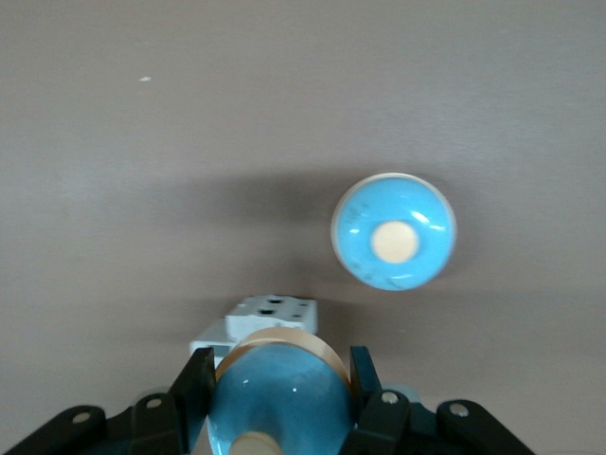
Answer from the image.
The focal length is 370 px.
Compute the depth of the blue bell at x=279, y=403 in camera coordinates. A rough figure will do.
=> 5 in.
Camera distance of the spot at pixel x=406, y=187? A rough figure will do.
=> 7 in.
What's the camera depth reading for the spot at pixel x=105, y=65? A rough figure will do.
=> 9 in.
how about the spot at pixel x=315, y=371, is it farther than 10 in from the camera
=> No.
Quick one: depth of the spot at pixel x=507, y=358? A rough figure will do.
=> 8 in.
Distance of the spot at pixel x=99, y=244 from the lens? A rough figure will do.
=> 10 in.
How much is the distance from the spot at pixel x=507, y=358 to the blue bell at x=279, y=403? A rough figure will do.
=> 6 in.
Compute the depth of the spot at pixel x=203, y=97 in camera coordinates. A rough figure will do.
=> 9 in.
